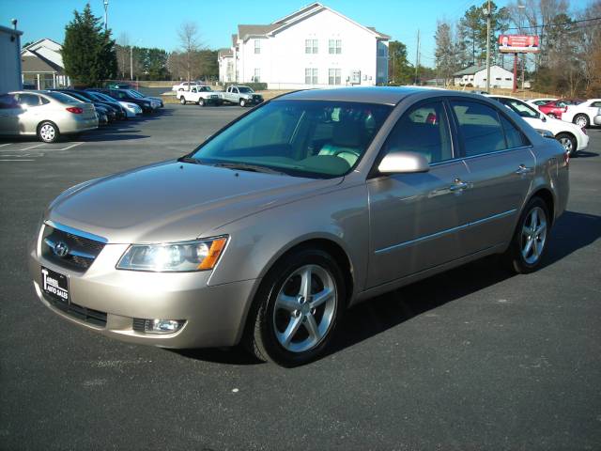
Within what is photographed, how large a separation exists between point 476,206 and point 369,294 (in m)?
1.28

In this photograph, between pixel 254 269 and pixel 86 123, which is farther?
pixel 86 123

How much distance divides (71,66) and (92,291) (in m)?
55.6

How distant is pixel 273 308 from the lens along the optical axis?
3832 millimetres

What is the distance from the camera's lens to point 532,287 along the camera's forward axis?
19.1 feet

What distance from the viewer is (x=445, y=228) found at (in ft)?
16.1

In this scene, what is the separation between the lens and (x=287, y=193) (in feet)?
13.1

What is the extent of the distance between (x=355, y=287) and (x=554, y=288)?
2344 mm

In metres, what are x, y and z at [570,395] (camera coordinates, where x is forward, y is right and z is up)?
(3.72, 1.49, -0.94)

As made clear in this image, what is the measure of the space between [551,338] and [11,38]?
3440 cm

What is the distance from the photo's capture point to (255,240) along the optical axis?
3.65 metres

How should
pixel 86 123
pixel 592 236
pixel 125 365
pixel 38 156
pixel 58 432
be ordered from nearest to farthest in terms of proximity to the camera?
pixel 58 432
pixel 125 365
pixel 592 236
pixel 38 156
pixel 86 123

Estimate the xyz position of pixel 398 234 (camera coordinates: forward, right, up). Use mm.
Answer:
(4504, 657, -60)

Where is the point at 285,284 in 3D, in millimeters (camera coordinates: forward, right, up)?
(3881, -89, -338)

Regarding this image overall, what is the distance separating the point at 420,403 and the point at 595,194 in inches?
355

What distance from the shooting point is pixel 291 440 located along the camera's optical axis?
3203mm

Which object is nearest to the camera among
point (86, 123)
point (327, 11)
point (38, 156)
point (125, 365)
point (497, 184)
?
point (125, 365)

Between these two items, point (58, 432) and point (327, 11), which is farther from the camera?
point (327, 11)

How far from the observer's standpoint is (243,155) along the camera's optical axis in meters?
4.93

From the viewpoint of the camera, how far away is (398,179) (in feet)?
14.9

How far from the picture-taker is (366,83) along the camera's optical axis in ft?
244

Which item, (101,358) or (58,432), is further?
(101,358)

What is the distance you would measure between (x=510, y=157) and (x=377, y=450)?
335 centimetres
